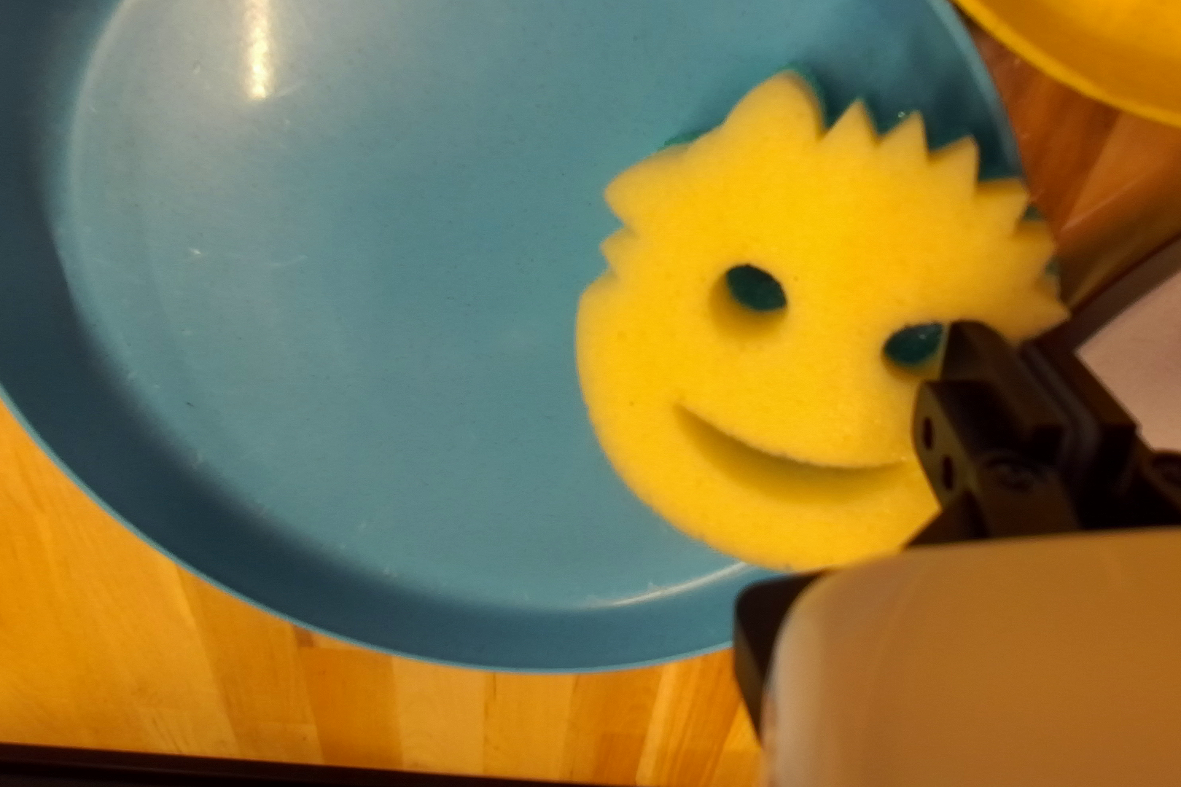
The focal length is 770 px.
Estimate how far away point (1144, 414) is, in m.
0.227
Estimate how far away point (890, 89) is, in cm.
16.7
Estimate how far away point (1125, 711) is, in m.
0.063
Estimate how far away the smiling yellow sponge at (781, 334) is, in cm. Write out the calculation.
Actual size ≈ 10.0 cm
Edges: (663, 517), (923, 119)
Size in pixels = √((923 − 663)² + (517 − 119)²) = 475 px
Distance from the camera = focal length × actual size ÷ size in pixels = 770 × 10.0 ÷ 475 = 16.2 cm
